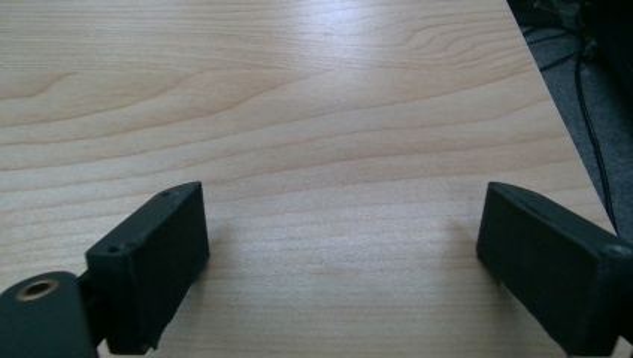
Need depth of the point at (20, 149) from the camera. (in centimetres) About 11.8 centimetres from the camera.
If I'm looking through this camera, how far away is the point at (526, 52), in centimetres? Approximately 14.3 centimetres.
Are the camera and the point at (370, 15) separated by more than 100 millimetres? Yep
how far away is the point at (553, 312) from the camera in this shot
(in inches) I'd estimate 2.6 inches.
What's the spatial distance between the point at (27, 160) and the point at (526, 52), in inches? They're about 8.1 inches apart.
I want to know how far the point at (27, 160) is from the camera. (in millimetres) Looks like 116 millimetres.
